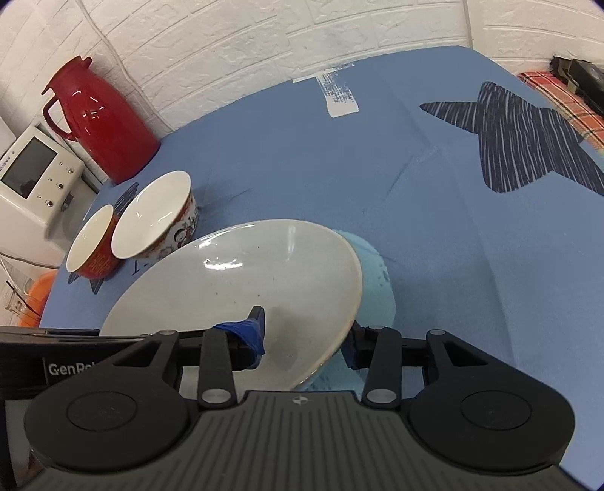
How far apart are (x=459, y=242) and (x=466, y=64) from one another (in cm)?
34.7

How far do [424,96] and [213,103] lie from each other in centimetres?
40.5

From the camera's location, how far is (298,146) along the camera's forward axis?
12.27 inches

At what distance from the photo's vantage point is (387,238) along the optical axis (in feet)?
0.657

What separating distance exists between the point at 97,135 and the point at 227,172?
13.13 inches

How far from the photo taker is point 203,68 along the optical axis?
1.435 ft

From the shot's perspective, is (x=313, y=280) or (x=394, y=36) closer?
(x=313, y=280)

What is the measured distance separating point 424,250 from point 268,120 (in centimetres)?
30.2

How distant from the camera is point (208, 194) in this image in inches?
12.65

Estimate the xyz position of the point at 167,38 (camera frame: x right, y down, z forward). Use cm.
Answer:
(-24.9, -38.6, 37.5)

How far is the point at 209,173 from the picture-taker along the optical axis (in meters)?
0.350

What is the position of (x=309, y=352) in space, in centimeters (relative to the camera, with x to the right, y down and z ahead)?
(0.4, 5.1, 12.7)

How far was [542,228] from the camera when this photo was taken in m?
0.152

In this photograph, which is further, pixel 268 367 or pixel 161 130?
pixel 161 130

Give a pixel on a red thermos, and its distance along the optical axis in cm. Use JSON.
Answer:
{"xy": [102, 124], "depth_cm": 40.3}

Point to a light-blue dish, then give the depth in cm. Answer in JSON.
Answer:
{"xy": [373, 275], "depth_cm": 18.8}

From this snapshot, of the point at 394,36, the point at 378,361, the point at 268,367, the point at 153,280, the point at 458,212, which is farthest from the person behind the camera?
the point at 394,36

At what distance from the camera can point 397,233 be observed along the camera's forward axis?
200 millimetres

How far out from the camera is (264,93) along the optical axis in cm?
46.2
